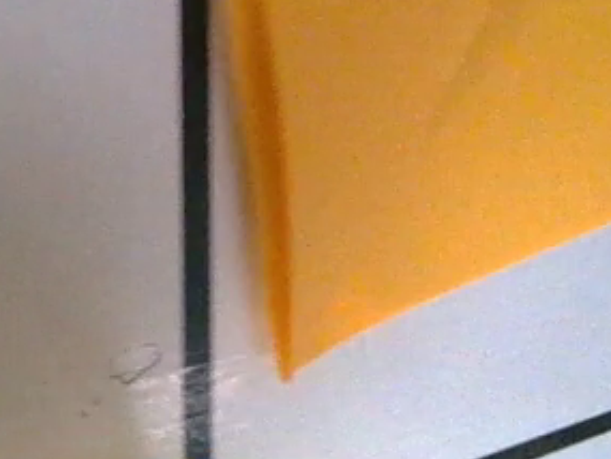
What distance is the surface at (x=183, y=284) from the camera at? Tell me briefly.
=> Depth: 9.7 centimeters.
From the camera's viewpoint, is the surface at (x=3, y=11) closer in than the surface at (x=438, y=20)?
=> yep
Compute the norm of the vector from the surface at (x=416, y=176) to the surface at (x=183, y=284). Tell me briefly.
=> About 3.6 centimeters.
